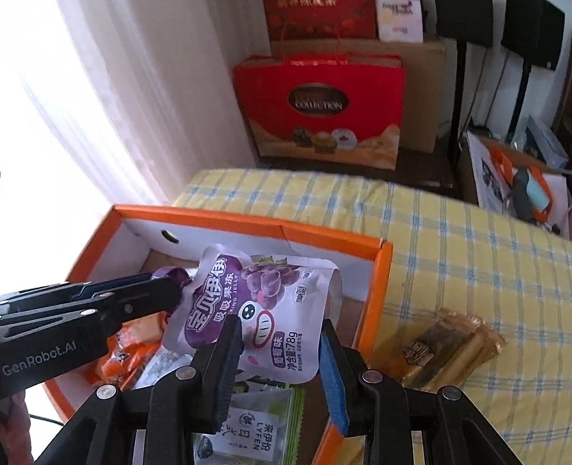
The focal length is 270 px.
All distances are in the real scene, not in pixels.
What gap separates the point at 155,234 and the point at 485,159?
2.091 feet

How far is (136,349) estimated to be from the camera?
17.8cm

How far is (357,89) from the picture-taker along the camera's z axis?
42.5 centimetres

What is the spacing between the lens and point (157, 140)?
29.2 cm

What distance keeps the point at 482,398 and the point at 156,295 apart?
0.775ft

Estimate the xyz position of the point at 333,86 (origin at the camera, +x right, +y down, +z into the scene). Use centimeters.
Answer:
(8.8, -26.7, 43.7)

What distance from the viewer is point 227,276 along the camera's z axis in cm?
14.0

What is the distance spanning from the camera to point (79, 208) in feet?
1.07

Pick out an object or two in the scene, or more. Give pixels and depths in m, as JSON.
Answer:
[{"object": "yellow checked cloth", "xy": [480, 270], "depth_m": 0.197}, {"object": "green-edged packet", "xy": [257, 435], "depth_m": 0.123}, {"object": "gold-wrapped snack", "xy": [445, 348], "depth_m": 0.145}]

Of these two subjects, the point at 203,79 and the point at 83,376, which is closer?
the point at 83,376

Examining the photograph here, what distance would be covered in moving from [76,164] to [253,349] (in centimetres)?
32.1

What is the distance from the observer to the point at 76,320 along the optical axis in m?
0.07

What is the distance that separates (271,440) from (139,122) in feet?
1.07

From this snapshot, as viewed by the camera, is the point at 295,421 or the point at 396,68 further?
the point at 396,68

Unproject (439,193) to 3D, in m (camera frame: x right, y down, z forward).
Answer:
(0.330, -0.090, 0.511)

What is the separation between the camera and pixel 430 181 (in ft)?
1.68

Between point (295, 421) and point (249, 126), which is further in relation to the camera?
point (249, 126)

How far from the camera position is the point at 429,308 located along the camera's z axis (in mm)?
188
